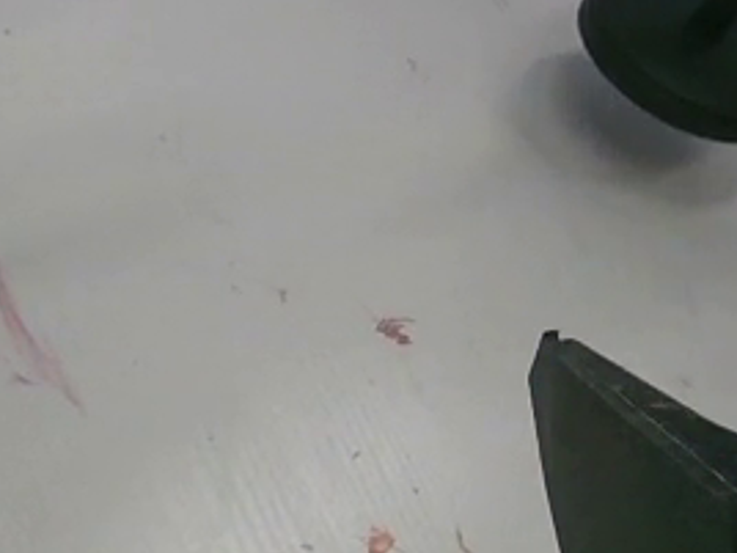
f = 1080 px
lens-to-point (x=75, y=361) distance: 402 mm
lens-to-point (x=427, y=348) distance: 462 mm
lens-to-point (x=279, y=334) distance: 439 mm
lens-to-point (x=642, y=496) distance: 111 mm
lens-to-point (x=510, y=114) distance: 550 mm
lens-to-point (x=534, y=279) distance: 501 mm
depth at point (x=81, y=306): 414 mm
